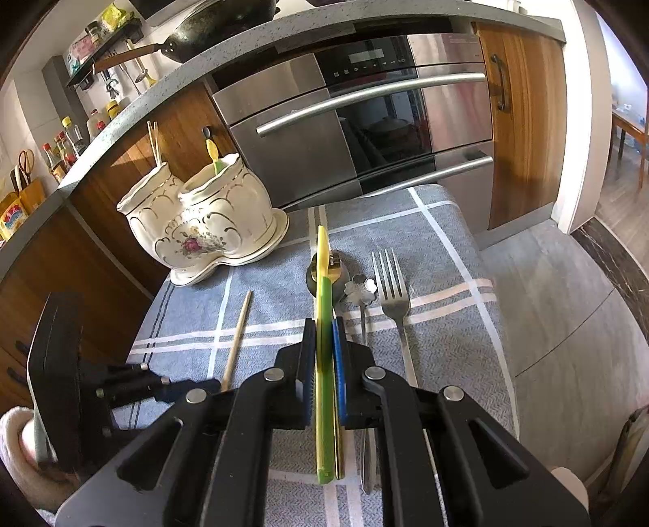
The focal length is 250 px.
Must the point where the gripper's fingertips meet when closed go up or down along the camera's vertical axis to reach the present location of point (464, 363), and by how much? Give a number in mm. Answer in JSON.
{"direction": "down", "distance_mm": 30}

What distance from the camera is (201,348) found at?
230mm

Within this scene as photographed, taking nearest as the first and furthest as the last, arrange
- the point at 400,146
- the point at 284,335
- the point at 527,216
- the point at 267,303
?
1. the point at 284,335
2. the point at 267,303
3. the point at 400,146
4. the point at 527,216

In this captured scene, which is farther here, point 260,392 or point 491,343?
point 491,343

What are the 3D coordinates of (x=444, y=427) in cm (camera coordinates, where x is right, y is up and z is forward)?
(3.5, -4.6, 5.4)

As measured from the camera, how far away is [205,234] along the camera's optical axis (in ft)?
0.792

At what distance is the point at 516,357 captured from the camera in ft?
1.698

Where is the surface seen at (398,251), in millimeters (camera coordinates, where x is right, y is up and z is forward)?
(73, 14, 231)

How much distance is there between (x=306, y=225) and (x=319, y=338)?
21.4cm

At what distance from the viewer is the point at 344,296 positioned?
218mm

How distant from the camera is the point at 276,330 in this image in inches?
8.57

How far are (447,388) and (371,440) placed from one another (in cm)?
9.7

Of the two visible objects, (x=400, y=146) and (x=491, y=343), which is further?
(x=400, y=146)

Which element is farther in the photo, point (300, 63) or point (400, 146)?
point (400, 146)

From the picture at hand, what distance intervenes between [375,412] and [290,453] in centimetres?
11.9

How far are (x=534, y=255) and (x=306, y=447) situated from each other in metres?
0.958

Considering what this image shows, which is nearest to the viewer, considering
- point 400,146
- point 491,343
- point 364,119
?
point 491,343

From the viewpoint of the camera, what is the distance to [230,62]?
0.989 feet

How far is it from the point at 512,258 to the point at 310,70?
851mm

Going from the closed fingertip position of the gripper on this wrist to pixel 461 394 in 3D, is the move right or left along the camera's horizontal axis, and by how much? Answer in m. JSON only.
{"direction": "right", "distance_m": 0.044}

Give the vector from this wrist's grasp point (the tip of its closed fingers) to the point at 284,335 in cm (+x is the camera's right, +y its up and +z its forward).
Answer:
(-3.4, -2.4, 8.2)

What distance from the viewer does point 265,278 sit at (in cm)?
27.0

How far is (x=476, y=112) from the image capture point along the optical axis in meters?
0.421

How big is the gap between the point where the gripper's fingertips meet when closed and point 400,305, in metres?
0.088

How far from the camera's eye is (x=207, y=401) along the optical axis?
62 mm

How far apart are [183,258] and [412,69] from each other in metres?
0.521

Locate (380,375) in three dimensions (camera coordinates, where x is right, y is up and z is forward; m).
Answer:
(0.020, -0.037, 0.077)
